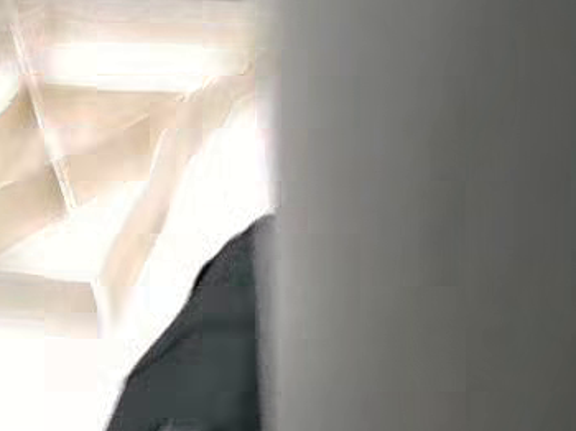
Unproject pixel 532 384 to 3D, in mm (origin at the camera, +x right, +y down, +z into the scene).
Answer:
(21, 14, 57)

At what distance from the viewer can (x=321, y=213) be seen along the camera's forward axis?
2.39 inches

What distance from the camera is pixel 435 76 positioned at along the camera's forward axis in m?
0.050

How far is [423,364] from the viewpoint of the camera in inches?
2.33

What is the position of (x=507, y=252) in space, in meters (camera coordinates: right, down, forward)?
(0.018, 0.003, 0.054)

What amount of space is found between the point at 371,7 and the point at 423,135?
1.1 centimetres

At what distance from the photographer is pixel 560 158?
0.161 ft

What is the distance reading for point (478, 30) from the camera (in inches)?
1.88

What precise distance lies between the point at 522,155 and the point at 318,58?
1.9 centimetres

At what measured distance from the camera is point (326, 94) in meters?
0.057

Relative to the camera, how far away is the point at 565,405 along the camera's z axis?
57mm

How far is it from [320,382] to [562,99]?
0.036m

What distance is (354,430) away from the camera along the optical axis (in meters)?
0.066

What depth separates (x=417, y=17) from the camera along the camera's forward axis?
4.9cm

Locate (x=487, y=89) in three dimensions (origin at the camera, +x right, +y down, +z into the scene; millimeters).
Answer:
(15, -10, 49)
